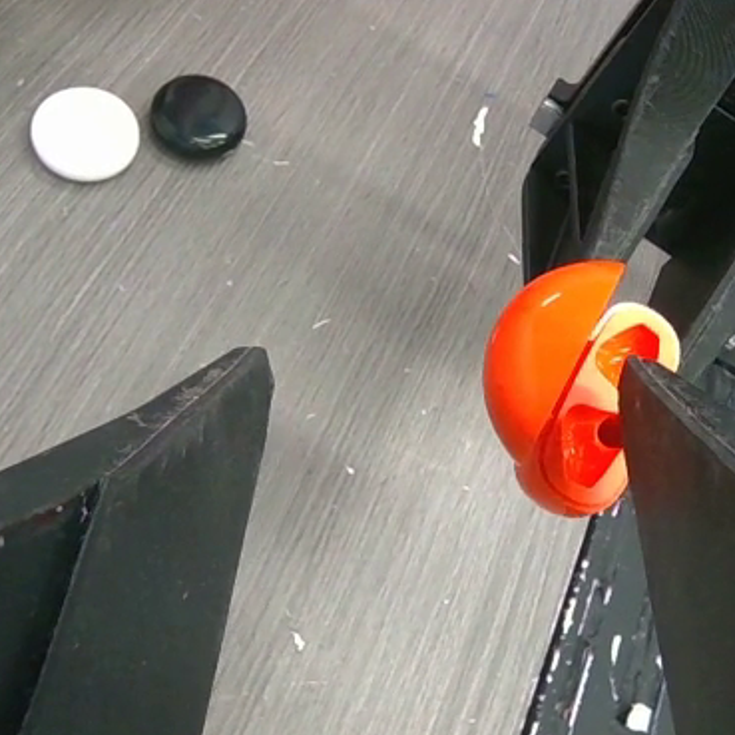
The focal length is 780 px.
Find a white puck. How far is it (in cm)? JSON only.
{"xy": [86, 134], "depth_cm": 38.1}
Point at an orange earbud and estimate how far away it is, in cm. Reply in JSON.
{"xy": [556, 355], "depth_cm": 15.0}
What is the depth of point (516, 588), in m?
0.390
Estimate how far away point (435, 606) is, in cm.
37.2
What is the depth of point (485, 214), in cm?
46.9
